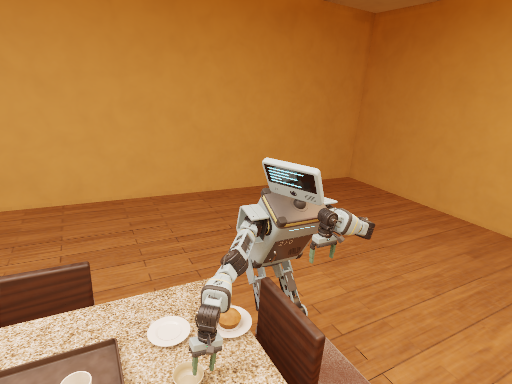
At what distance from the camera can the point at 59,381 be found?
1.107m

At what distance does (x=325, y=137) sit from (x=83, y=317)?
578.7 centimetres

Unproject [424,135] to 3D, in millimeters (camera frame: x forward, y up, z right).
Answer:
(5509, 983, 2931)

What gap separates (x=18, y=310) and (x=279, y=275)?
1400 millimetres

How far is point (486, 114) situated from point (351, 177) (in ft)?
9.424

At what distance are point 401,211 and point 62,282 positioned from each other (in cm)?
501.5

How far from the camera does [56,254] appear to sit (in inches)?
130.60

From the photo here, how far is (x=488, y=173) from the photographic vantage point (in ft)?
15.406

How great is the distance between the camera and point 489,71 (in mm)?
4558

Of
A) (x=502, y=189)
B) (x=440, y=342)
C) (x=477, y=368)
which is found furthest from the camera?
(x=502, y=189)

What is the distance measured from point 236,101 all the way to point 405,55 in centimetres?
316.6

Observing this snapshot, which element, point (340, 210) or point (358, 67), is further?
point (358, 67)

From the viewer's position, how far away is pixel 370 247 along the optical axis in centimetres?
394.6

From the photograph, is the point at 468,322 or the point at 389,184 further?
the point at 389,184

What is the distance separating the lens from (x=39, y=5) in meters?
3.765

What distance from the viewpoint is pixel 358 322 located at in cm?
264.1

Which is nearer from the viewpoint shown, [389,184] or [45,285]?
[45,285]

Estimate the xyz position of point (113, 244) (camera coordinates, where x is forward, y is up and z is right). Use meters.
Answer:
(3.593, -0.596, -1.617)

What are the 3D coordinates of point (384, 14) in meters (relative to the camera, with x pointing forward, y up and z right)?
(5.970, 3.347, 2.423)

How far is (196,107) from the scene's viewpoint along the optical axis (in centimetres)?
503.7

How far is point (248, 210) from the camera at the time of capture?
1.650 m

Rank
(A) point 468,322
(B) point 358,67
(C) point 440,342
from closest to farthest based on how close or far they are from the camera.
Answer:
(C) point 440,342
(A) point 468,322
(B) point 358,67

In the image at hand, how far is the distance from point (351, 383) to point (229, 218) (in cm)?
311.5
